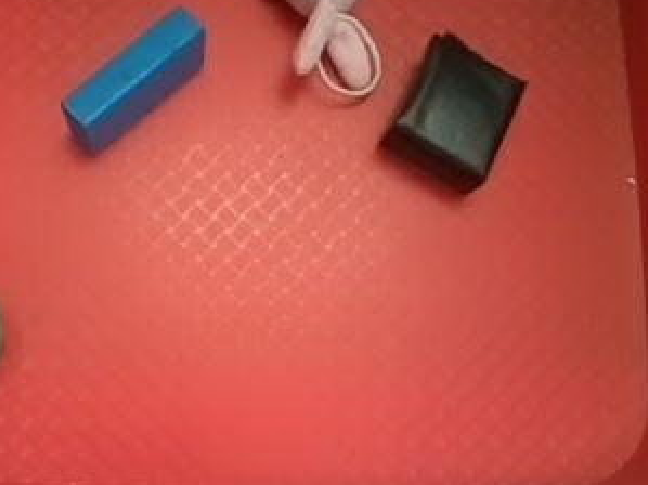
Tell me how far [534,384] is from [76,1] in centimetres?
25.2

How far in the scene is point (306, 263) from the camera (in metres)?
0.299

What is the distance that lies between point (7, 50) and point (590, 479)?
30.3 centimetres

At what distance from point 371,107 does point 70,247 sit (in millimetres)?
140

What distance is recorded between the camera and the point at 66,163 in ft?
0.945

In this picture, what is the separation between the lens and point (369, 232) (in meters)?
0.306

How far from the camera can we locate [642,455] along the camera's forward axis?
0.305m

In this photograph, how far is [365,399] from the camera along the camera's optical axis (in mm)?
292

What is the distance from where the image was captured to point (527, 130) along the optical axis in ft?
1.082

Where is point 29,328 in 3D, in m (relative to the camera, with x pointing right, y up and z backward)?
(-0.117, -0.033, -0.272)

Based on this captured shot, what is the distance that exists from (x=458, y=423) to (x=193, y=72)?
181 mm

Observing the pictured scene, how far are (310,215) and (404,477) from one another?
0.372 feet

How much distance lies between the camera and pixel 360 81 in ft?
1.023

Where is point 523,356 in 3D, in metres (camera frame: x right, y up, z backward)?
(0.083, -0.047, -0.309)

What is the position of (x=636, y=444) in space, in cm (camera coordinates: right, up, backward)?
(13.1, -8.4, -31.0)

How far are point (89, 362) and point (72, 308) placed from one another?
0.023 metres

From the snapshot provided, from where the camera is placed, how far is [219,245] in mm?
293

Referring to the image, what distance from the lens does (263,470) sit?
278mm
